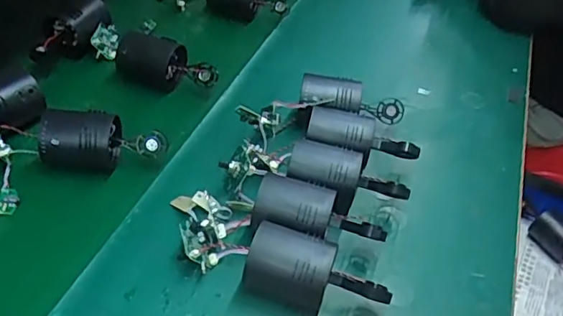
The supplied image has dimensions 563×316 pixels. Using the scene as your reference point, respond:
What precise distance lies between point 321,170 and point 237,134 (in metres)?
0.111

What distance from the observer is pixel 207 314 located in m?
0.434

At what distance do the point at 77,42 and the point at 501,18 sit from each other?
65.1cm

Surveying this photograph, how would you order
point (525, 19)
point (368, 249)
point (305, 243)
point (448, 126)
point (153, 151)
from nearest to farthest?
point (305, 243) < point (368, 249) < point (153, 151) < point (448, 126) < point (525, 19)

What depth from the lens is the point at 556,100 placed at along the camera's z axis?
1004 mm

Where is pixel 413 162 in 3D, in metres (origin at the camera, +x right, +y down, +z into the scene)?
(0.141, 0.005, 0.581)

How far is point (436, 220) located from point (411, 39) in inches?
16.91

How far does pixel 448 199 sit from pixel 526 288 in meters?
0.351

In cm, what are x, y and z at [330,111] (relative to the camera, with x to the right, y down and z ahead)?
(5.1, -4.8, 56.1)

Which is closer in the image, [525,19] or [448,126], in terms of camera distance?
[448,126]

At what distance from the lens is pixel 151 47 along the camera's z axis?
637 millimetres

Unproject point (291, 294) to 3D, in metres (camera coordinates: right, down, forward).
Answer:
(0.008, 0.108, 0.430)

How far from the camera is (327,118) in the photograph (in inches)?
21.75

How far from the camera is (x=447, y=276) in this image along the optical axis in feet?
1.596

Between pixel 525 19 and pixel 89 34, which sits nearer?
pixel 89 34

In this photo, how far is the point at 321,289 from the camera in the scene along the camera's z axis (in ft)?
1.383

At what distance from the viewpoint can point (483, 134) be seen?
635 millimetres

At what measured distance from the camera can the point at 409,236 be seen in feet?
1.694

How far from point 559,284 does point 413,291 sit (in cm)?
46.4

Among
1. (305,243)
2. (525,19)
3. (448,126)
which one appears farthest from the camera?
(525,19)

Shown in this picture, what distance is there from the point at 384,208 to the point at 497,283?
0.403 ft

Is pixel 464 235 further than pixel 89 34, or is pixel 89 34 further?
pixel 89 34

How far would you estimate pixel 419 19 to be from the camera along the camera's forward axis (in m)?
0.881
